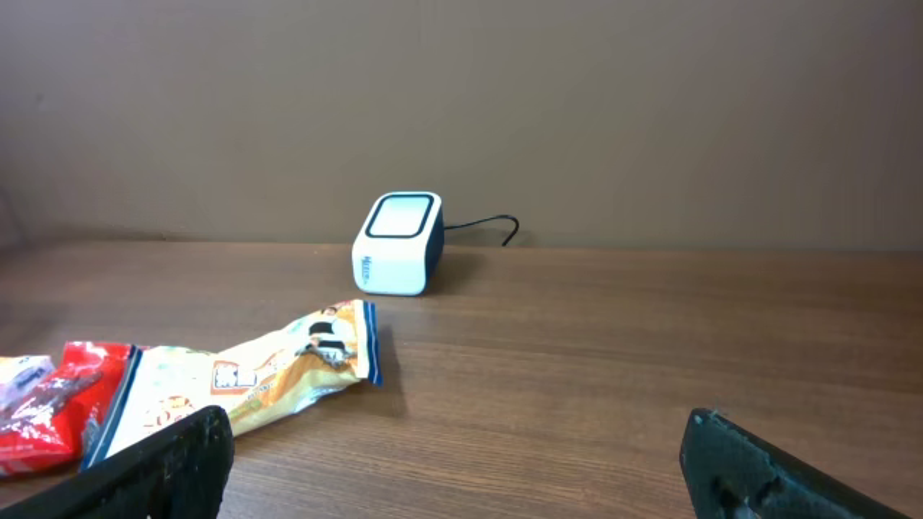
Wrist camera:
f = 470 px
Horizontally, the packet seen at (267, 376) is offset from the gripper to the left.
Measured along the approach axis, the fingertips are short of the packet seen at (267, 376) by 215 mm.
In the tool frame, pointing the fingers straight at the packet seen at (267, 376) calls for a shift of 147 mm left and 160 mm down.
